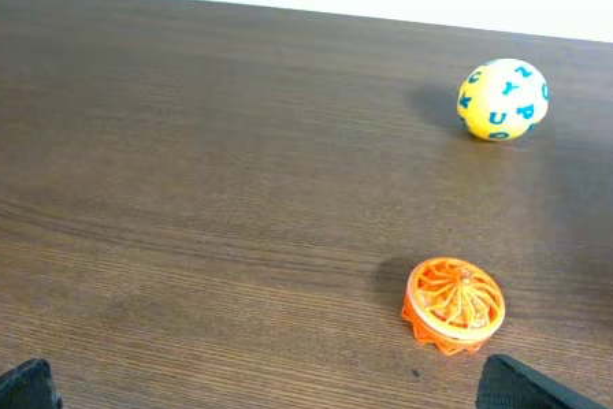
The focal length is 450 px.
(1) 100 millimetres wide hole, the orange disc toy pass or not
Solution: Yes.
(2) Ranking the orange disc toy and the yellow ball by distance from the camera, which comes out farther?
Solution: The yellow ball.
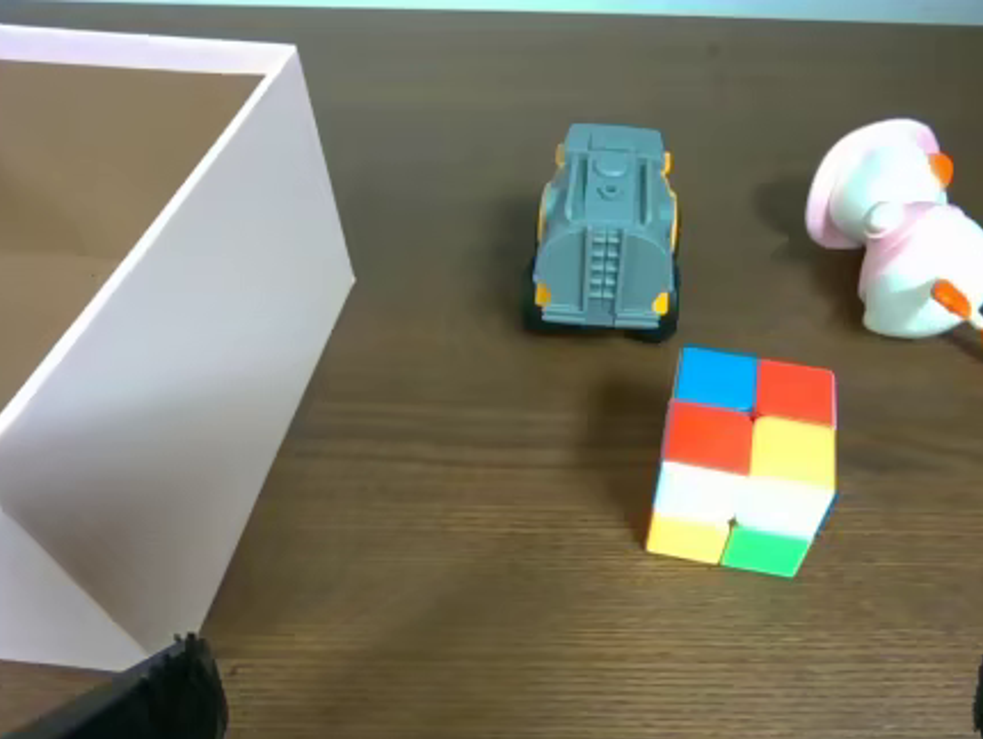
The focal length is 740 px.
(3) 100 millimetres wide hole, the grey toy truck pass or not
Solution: Yes.
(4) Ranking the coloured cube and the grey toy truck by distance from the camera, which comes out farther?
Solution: The grey toy truck.
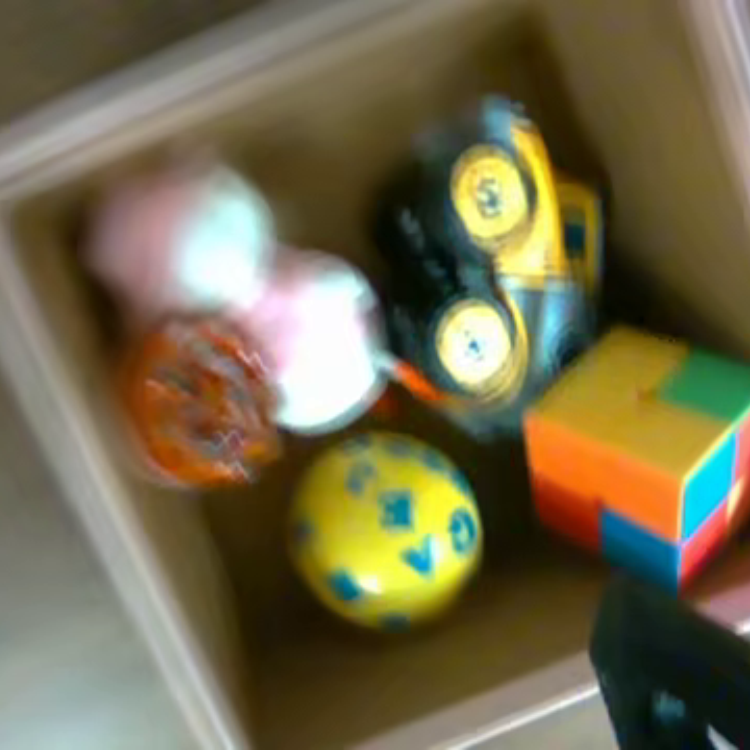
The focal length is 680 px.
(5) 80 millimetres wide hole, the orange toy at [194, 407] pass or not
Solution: Yes.
